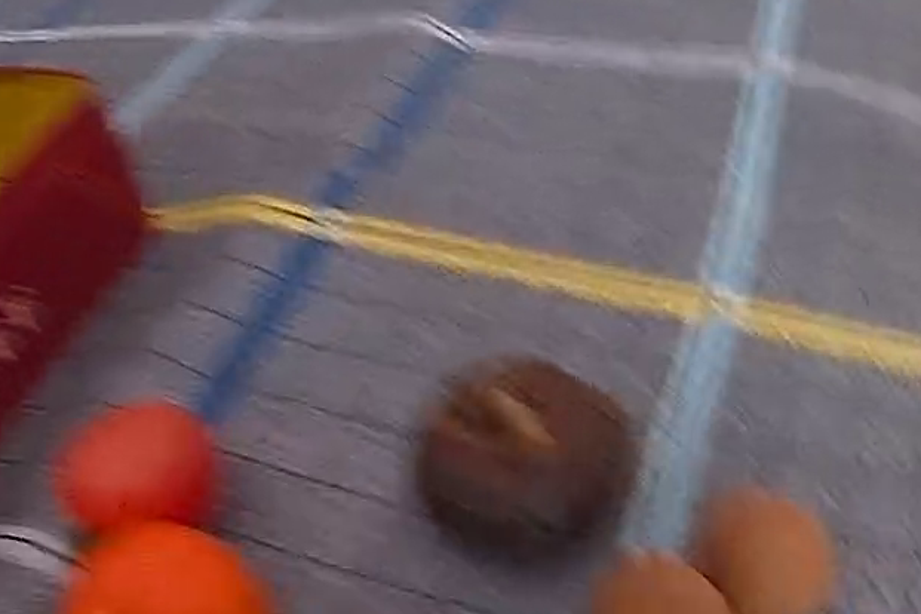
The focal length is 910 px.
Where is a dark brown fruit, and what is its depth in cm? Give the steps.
Location: (524, 463)
Edges: (433, 409), (616, 511)
Size in the image = sqrt((616 - 433)^2 + (511 - 409)^2) = 210 px
True size: about 3.8 cm
Distance from the camera = focal length * true size / size in the image = 910 * 3.8 / 210 = 16.5 cm
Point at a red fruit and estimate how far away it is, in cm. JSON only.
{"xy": [144, 463], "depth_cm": 15.9}
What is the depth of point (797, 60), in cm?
27.7
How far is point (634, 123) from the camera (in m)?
0.26
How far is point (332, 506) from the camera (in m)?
0.18
